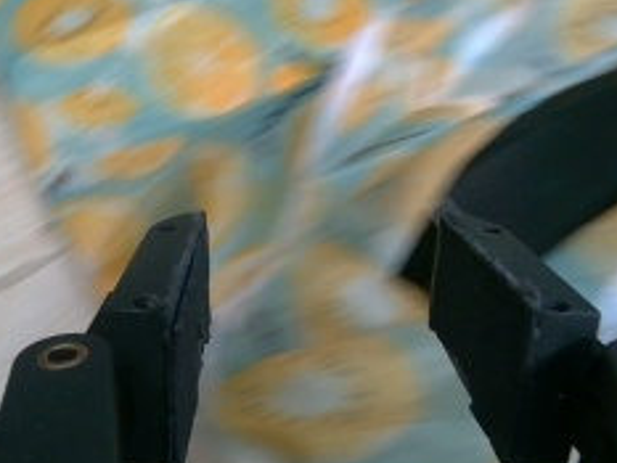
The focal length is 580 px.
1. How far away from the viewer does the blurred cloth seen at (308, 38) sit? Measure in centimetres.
25 cm
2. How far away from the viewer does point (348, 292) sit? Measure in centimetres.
20 cm
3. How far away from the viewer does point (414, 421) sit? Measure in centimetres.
19 cm
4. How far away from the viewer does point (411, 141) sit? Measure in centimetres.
23 cm
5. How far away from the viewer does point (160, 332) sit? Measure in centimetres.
7 cm
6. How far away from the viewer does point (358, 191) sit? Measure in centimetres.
22 cm
